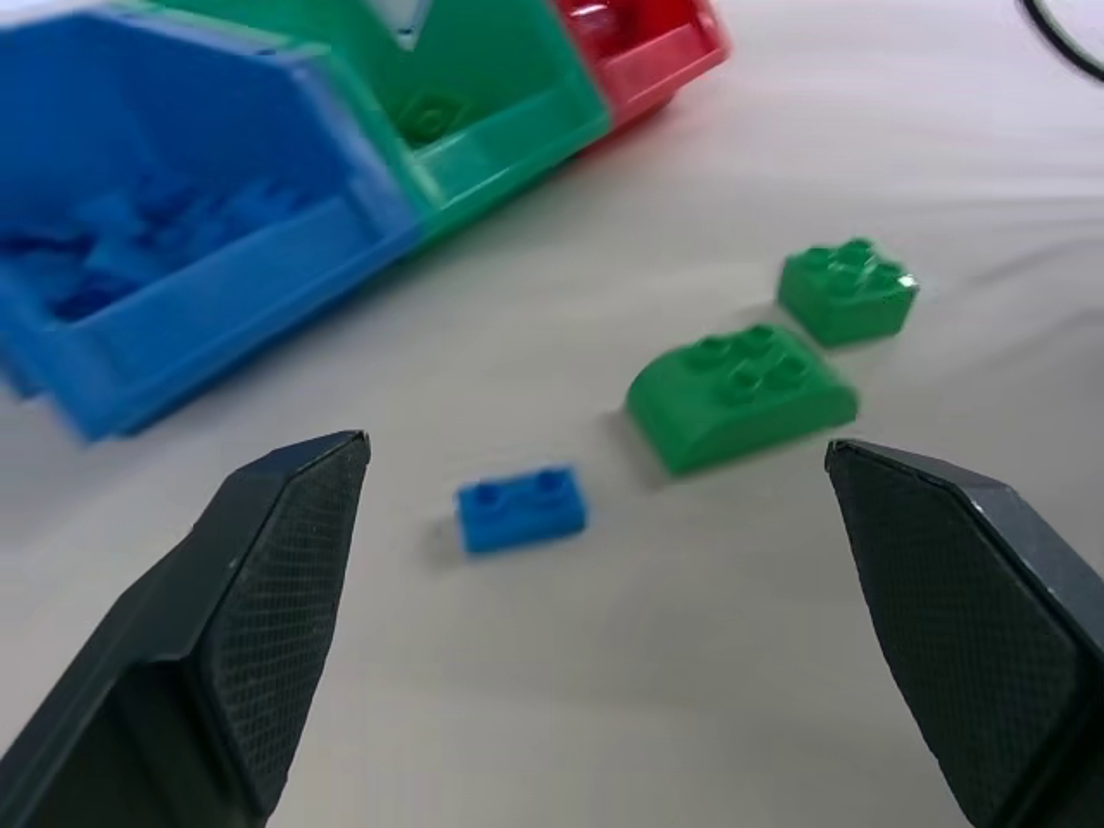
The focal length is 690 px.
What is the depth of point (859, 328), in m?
0.227
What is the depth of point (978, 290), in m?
0.250
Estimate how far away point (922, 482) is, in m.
0.079
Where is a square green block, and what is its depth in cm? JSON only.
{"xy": [846, 287], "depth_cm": 22.1}
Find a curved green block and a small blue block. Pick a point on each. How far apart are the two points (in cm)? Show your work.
Curved green block: pixel (740, 394), depth ≈ 18.2 cm
Small blue block: pixel (520, 508), depth ≈ 17.1 cm
Difference across the image ≈ 6.5 cm
Depth difference = 18.2 − 17.1 = 1.1 cm
Total distance = √(difference across the image² + depth difference²) = √(6.5² + 1.1²) = 6.6 cm
